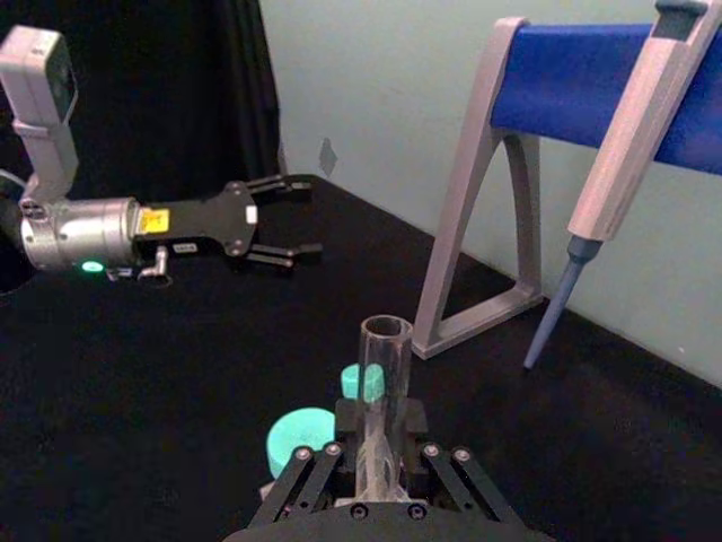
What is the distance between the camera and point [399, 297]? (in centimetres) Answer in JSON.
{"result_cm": 49.9}

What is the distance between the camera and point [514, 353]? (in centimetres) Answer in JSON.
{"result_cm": 40.9}

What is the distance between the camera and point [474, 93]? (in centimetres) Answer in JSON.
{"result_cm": 33.2}

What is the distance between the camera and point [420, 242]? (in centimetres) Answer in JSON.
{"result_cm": 61.5}

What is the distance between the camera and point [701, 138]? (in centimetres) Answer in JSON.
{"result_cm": 22.1}

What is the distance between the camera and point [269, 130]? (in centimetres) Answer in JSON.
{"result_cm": 93.9}

